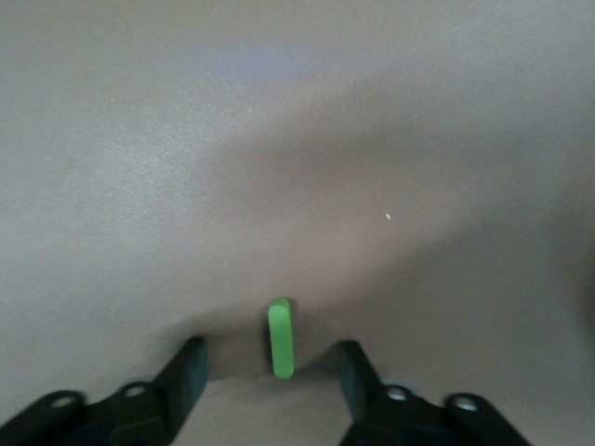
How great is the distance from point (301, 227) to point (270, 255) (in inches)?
0.66

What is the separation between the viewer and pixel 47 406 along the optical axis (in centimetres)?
10.1

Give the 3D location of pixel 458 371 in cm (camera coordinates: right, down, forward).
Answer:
(6.7, 6.2, 15.0)

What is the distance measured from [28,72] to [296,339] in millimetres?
145

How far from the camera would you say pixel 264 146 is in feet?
0.444

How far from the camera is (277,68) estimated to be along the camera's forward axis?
0.130m

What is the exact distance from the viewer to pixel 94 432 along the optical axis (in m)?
0.101

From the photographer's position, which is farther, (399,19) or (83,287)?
(83,287)

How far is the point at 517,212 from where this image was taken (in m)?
0.137

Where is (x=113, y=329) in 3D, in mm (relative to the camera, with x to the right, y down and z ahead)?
(-78, 44, 150)

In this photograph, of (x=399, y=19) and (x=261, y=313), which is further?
(x=261, y=313)

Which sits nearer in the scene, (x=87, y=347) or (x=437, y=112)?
(x=437, y=112)

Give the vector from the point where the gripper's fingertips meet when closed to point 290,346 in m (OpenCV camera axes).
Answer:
(0.007, -0.012, -0.023)

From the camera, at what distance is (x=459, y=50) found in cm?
12.8

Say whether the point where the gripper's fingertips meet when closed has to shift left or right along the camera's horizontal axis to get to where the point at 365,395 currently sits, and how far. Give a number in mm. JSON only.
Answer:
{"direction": "right", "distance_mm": 32}

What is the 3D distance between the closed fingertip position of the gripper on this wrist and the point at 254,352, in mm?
17

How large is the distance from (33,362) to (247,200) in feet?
0.389

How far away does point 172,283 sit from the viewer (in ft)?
0.479

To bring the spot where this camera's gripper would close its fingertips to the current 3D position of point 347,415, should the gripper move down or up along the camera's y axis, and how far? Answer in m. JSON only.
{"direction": "down", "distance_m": 0.023}

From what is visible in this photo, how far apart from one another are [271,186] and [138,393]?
0.082m

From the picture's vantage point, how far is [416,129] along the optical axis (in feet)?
0.435

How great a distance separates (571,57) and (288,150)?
10.6 centimetres

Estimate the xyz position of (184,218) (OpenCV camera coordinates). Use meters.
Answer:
(-0.045, -0.002, 0.141)

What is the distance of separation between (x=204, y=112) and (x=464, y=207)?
10.5 cm

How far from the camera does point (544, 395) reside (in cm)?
15.1
